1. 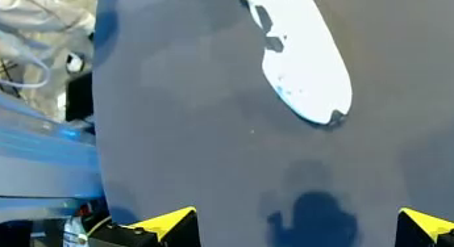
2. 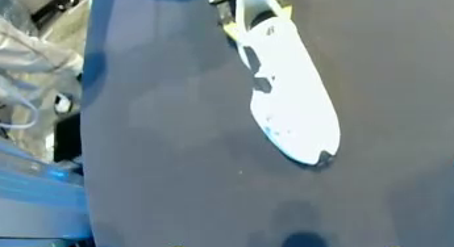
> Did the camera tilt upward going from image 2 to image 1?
no
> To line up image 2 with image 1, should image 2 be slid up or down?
up
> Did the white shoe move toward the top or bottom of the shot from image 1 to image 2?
bottom
